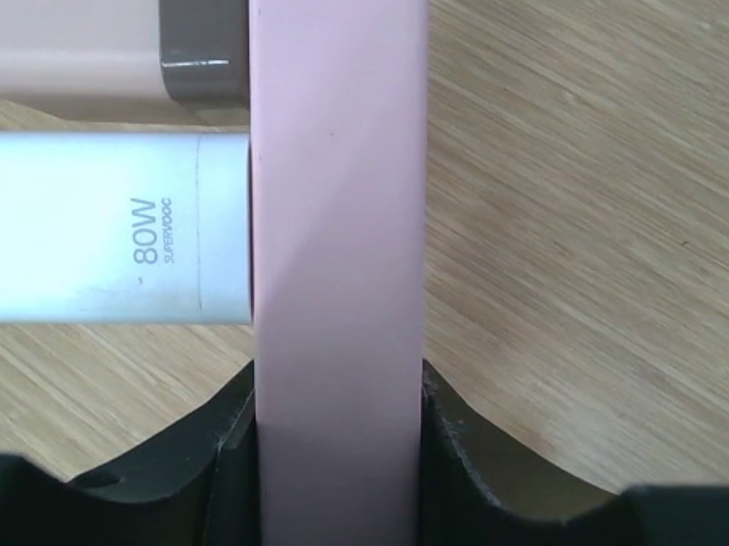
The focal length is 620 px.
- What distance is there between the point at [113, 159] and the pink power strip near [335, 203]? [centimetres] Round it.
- 3 cm
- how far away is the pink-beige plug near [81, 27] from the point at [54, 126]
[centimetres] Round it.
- 24 cm
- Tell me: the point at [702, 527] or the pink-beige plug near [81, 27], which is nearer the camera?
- The point at [702, 527]
